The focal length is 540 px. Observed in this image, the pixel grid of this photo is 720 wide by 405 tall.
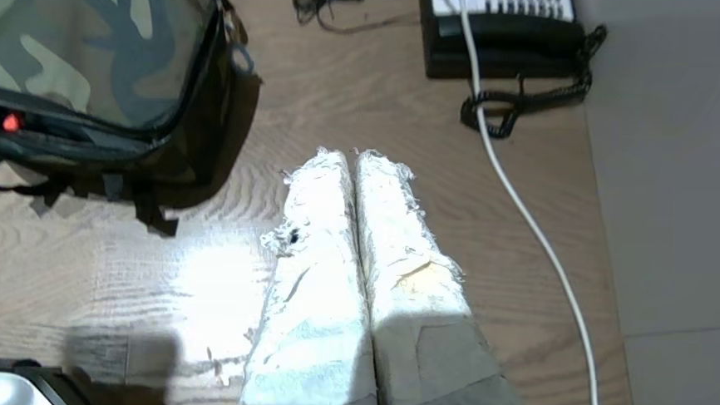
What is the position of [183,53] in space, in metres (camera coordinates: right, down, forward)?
(-0.191, -0.160, 0.561)

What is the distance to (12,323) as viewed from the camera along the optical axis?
24.42 inches

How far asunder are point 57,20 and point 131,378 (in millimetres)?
418

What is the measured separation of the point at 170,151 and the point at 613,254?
558 millimetres

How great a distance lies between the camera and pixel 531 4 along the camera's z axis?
773 mm

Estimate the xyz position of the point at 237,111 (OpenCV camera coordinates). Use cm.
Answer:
(-17.3, -12.7, 73.6)

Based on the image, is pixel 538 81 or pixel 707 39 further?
pixel 538 81

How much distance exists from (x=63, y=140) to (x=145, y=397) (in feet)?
1.025

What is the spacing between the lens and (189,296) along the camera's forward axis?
2.143 feet

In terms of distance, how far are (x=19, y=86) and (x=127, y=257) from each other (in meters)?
0.240

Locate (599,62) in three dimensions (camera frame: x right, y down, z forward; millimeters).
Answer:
(312, -183, 738)

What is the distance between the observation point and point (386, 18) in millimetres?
801

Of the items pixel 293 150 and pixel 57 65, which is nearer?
pixel 57 65

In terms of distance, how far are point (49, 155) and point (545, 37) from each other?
62.9 centimetres

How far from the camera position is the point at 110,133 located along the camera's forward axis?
547 millimetres

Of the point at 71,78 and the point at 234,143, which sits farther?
the point at 234,143

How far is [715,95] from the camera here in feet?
1.773

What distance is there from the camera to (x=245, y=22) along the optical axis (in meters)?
0.779

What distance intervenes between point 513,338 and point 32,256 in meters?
0.615

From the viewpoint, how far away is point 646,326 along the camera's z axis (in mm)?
647

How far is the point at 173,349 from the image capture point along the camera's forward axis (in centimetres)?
63.2
